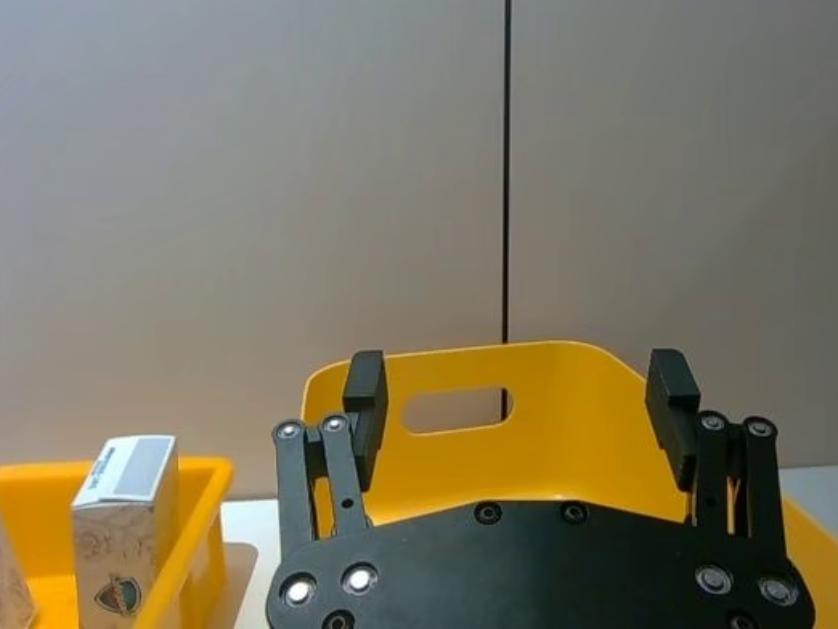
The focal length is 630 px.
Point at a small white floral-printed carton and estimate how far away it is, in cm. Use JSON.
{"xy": [126, 504], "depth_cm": 28.8}
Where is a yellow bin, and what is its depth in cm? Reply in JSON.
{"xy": [570, 389], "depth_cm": 44.6}
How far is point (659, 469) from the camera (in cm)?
36.4
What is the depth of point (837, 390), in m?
0.482
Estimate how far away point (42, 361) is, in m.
0.423
